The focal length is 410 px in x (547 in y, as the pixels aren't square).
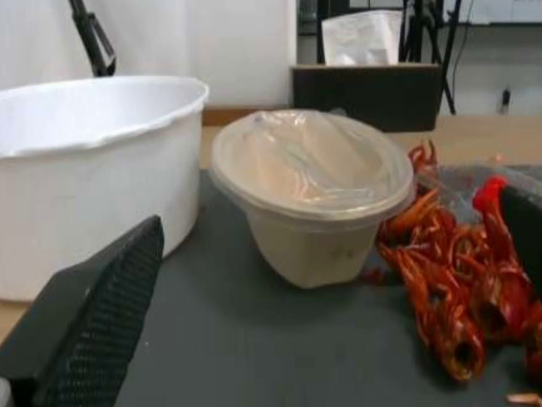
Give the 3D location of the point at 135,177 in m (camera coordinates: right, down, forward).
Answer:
(-0.094, -0.014, 0.286)

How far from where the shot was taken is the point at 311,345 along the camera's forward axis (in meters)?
0.245

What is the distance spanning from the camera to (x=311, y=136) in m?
0.371

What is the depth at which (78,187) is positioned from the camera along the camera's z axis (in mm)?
265

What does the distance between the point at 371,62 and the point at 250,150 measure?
0.365 metres

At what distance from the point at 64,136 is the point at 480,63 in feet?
9.400

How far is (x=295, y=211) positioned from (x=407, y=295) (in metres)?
0.105

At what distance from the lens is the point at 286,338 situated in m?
0.252

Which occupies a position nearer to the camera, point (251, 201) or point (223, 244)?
point (251, 201)

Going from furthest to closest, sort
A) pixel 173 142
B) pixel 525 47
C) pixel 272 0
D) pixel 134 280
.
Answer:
pixel 525 47 > pixel 272 0 > pixel 173 142 > pixel 134 280

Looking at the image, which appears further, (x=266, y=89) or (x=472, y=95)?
(x=472, y=95)

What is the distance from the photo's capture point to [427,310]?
0.785 feet

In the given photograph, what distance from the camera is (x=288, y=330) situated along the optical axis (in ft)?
0.847

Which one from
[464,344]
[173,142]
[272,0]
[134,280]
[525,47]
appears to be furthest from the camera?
[525,47]

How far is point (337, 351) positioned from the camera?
24.0 centimetres

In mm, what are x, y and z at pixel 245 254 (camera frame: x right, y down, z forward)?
(-20, 31, 336)

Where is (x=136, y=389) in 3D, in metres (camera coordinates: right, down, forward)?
(-0.072, 0.076, 0.226)

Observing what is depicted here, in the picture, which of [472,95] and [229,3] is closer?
[229,3]

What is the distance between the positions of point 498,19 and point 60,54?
2.495m

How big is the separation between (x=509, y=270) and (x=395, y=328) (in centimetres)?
7.2

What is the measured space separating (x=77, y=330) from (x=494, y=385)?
0.209 meters

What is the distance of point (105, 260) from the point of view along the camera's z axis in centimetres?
9.6

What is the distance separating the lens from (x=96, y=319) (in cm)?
8.6
